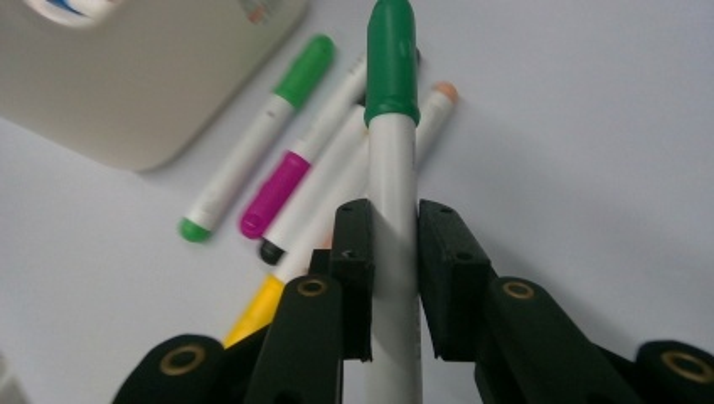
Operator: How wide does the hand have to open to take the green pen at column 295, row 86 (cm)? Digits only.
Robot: 1.4
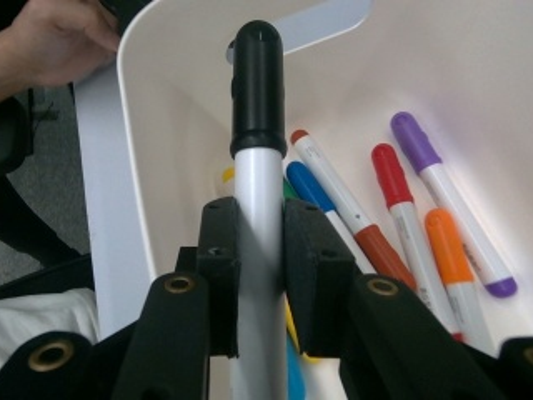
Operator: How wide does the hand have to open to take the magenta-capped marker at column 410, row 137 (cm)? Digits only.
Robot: 1.7
